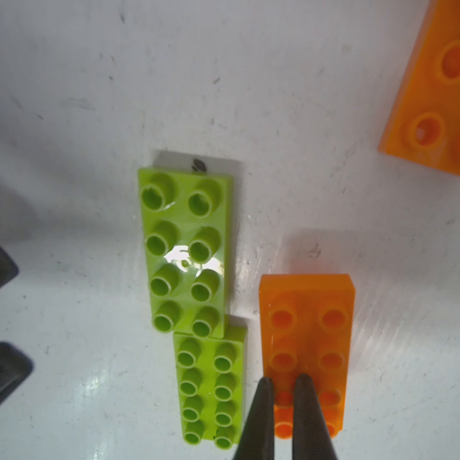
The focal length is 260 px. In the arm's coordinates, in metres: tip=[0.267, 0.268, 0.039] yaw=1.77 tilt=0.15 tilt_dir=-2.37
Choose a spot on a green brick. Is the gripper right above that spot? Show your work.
Green brick: pixel (211, 382)
Spot straight below the gripper: (272, 384)
Gap right in the image ~ -0.027 m
Gap up in the image ~ -0.018 m
Image right, in the arm's axes = (cos(yaw), sin(yaw)) = (cos(1.77), sin(1.77)) = (-0.198, 0.980)
Image up, in the arm's axes = (-sin(yaw), cos(yaw)) = (-0.980, -0.198)
Move = gap right * image right + gap up * image up = -0.027 * (-0.198, 0.980) + (-0.018) * (-0.980, -0.198) = (0.023, -0.023) m
Goal = tip + move = (0.267, 0.268) + (0.023, -0.023) = (0.290, 0.245) m
Length of the move = sqrt(0.023**2 + (-0.023)**2) = 0.033 m
Lined up (within 0.02 m)? 0.033 >= 0.02, so no
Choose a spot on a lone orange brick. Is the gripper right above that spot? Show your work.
Lone orange brick: pixel (308, 330)
Spot straight below the gripper: (272, 384)
Gap right in the image ~ 0.012 m
Gap up in the image ~ 0.023 m
Image right, in the arm's axes = (cos(yaw), sin(yaw)) = (cos(1.77), sin(1.77)) = (-0.198, 0.980)
Image up, in the arm's axes = (-sin(yaw), cos(yaw)) = (-0.980, -0.198)
Move = gap right * image right + gap up * image up = 0.012 * (-0.198, 0.980) + 0.023 * (-0.980, -0.198) = (-0.025, 0.007) m
Goal = tip + move = (0.267, 0.268) + (-0.025, 0.007) = (0.242, 0.275) m
Length of the move = sqrt((-0.025)**2 + 0.007**2) = 0.026 m
Lined up (within 0.02 m)? 0.026 >= 0.02, so no
